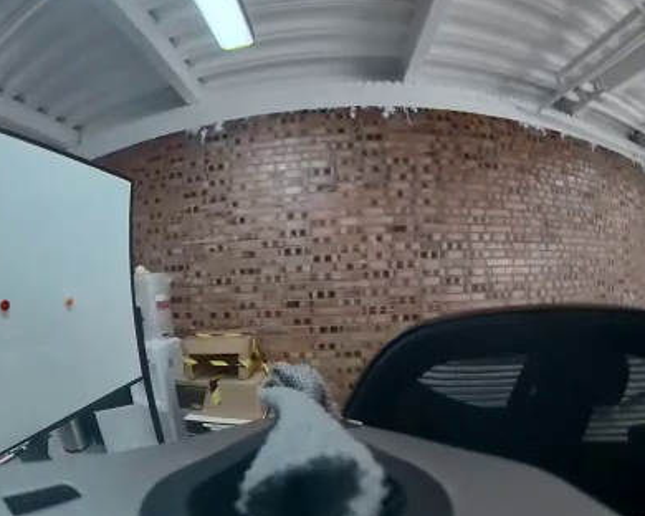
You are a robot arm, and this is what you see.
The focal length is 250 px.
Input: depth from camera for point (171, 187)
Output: It's about 1.67 m away.
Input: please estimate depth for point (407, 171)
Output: Maybe 1.64 m.
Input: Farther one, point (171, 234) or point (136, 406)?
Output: Point (171, 234) lies farther out.
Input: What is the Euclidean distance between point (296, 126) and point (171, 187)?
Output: Roughly 1.02 m in a straight line.
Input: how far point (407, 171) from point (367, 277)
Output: About 0.77 m apart.
